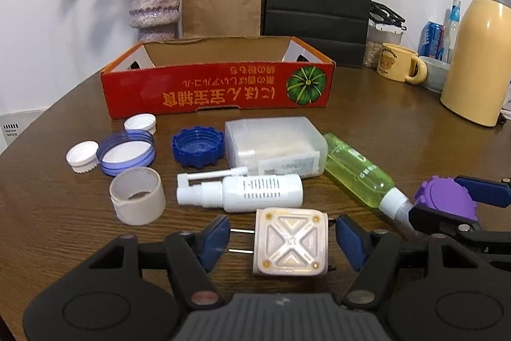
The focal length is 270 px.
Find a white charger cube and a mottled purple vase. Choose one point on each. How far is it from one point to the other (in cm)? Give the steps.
White charger cube: at (292, 239), depth ≈ 13.7 cm
Mottled purple vase: at (155, 2), depth ≈ 49.4 cm
Difference across the image ≈ 50.1 cm
Depth difference = 49.4 − 13.7 = 35.7 cm
Straight-line distance = √(difference across the image² + depth difference²) = √(50.1² + 35.7²) = 61.5 cm
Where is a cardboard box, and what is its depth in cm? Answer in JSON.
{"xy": [244, 73], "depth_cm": 33.6}
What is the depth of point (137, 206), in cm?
17.6
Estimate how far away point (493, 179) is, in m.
0.28
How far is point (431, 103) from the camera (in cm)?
48.3
